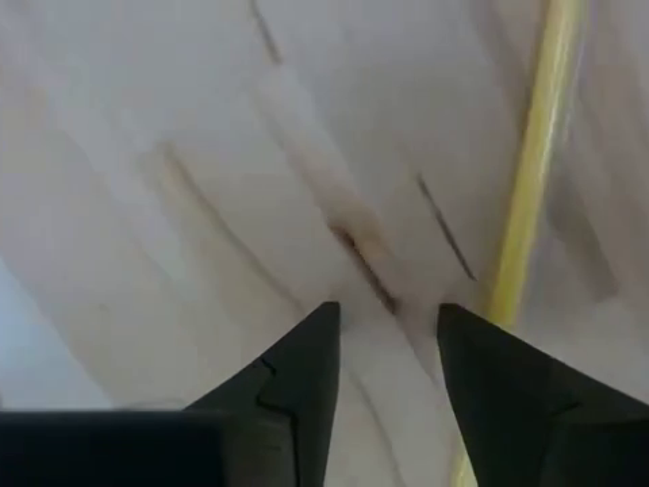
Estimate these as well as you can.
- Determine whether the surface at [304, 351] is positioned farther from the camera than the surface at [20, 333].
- no
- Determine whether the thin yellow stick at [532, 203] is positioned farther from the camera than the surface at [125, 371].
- no
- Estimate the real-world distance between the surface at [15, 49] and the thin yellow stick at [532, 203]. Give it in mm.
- My estimate is 118 millimetres.
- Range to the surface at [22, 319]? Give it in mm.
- Estimated at 115 millimetres.
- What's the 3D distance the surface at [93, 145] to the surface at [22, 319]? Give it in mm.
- roughly 50 millimetres
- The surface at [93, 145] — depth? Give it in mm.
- Depth: 103 millimetres.
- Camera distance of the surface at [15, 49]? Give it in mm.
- That's 99 millimetres.
